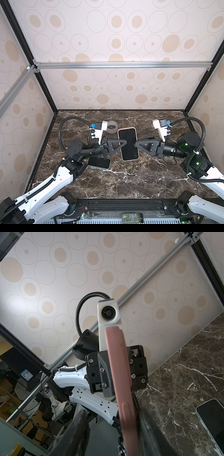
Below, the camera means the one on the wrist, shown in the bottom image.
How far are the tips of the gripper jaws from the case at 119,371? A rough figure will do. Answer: The gap from the gripper tips to the case at 119,371 is around 4 cm.
